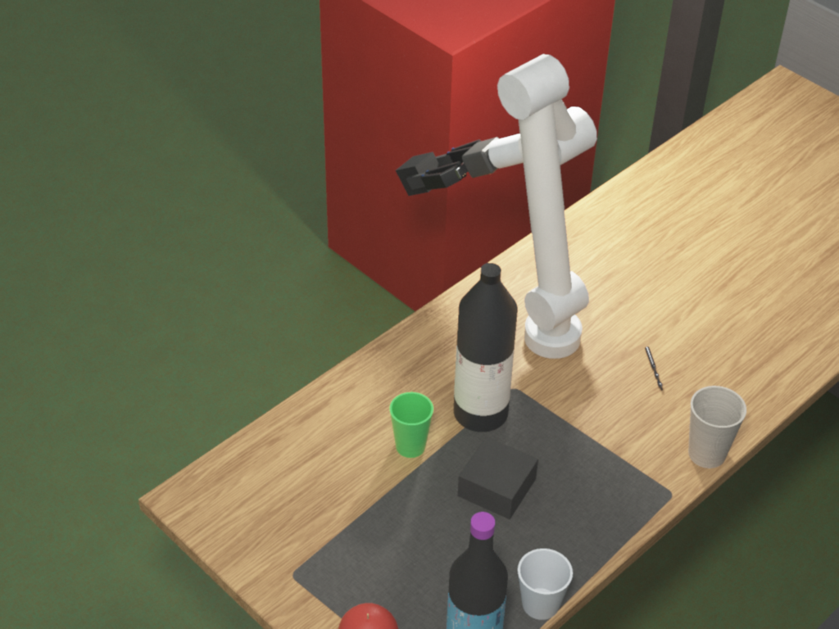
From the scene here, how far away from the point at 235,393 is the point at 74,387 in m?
0.37

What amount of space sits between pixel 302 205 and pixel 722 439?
6.072 feet

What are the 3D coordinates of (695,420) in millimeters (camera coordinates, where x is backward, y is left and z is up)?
(-2233, -414, -159)

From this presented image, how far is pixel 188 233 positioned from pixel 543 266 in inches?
63.86

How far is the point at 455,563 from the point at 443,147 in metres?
1.41

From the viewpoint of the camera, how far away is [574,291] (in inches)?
94.27

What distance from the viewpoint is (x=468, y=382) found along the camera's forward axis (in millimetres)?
2267

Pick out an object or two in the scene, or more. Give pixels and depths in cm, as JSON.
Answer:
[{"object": "bottle", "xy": [478, 581], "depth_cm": 188.9}]

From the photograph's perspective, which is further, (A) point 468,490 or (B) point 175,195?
(B) point 175,195

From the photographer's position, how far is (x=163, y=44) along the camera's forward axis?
4.34 metres

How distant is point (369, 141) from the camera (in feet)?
11.01

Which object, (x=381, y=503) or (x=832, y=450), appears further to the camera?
(x=832, y=450)

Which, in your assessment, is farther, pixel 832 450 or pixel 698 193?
pixel 832 450

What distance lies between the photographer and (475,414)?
231.0 cm

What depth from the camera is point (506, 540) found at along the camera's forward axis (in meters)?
2.19

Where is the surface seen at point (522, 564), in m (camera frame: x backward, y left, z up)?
(-2.074, -0.143, -0.349)

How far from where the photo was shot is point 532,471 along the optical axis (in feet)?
7.32

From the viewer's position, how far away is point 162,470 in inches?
127.26
